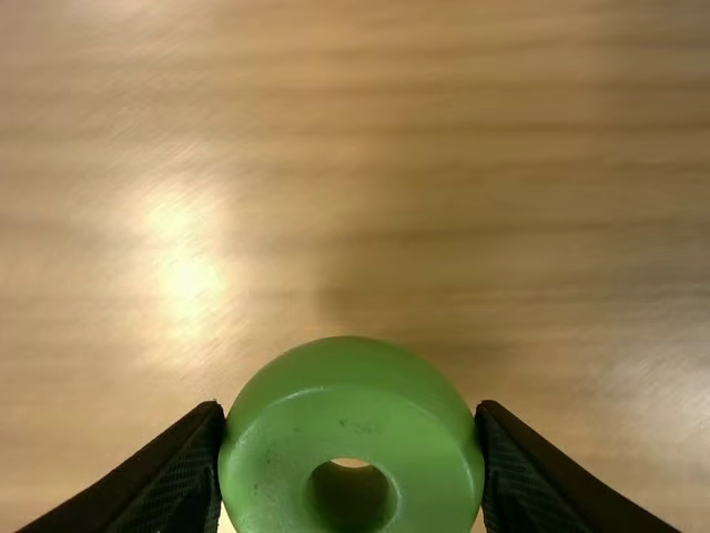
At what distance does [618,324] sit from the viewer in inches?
4.73

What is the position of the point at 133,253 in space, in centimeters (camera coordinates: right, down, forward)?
(-6.3, -0.4, 12.5)

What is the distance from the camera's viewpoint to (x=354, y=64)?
104 mm

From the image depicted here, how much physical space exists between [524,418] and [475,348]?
0.030 m

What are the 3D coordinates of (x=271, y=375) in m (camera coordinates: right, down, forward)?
(-0.015, 0.020, 0.082)

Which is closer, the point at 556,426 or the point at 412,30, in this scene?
the point at 412,30

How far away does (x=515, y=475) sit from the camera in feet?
0.234

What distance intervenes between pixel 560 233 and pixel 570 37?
4.7 centimetres

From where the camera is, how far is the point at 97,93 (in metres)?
0.111

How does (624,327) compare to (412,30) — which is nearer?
(412,30)

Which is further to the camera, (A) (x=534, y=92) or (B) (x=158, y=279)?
(B) (x=158, y=279)

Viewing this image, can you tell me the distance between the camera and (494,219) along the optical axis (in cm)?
11.3

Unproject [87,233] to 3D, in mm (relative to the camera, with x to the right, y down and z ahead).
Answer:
(-76, -10, 124)

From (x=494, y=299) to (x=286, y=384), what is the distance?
6.9 centimetres

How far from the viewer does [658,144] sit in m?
0.104

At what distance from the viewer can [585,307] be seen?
0.391 feet

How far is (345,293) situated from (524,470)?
6.8 cm

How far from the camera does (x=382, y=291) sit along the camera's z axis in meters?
0.123

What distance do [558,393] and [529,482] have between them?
0.238ft

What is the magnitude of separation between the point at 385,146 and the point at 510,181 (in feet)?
0.109

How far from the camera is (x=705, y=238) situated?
110 mm
